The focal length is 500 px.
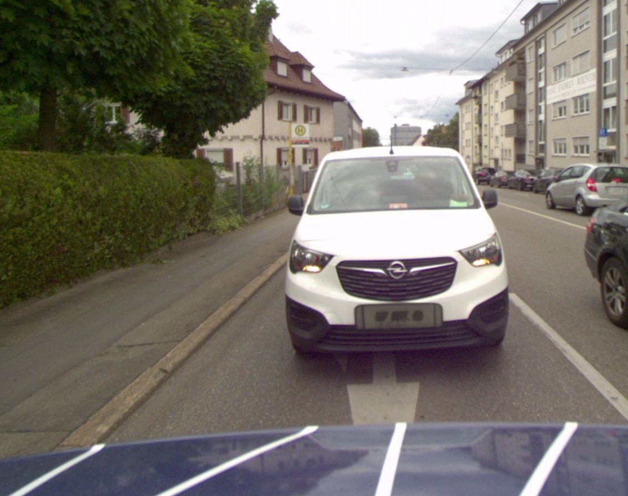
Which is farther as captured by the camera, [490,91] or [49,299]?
[490,91]

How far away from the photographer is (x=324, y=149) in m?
36.4

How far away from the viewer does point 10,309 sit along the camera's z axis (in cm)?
578

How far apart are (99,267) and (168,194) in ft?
6.92

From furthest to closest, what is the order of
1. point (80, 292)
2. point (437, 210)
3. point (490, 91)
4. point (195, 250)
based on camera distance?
point (490, 91), point (195, 250), point (80, 292), point (437, 210)

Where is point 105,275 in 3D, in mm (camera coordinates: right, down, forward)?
(-2721, 317, 7569)

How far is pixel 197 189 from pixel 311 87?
81.4ft

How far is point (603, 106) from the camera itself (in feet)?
88.0

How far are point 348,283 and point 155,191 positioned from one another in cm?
563

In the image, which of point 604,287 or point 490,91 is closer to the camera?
point 604,287

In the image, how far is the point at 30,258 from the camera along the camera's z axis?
582 cm

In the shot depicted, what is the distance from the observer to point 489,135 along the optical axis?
194 feet

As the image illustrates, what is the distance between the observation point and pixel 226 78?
9552 millimetres

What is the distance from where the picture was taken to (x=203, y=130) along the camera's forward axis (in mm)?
10100

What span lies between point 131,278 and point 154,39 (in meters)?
3.48

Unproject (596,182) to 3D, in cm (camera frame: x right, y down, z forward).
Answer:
(782, -172, 1271)

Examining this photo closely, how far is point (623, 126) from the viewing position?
24334mm

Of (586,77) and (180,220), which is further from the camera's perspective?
(586,77)

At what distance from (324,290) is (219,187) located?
9.02 metres

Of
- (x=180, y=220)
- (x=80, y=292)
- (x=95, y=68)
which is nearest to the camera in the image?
(x=95, y=68)

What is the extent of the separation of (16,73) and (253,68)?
16.7ft

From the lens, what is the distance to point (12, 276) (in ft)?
18.5

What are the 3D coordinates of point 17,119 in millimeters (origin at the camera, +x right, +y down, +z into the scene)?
(-5982, -2728, 11393)
